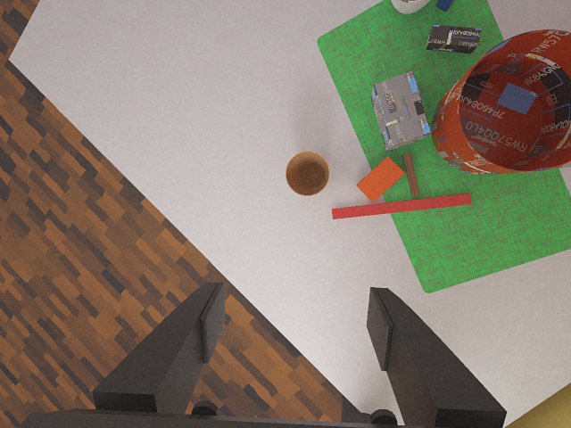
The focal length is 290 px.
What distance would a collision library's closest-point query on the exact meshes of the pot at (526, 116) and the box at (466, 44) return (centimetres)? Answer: approximately 3.2 centimetres
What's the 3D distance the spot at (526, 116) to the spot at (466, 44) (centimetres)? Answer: approximately 14.0 centimetres
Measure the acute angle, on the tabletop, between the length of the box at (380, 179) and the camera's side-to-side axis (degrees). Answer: approximately 44 deg
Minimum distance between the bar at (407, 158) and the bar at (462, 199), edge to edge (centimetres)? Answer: approximately 0.5 centimetres
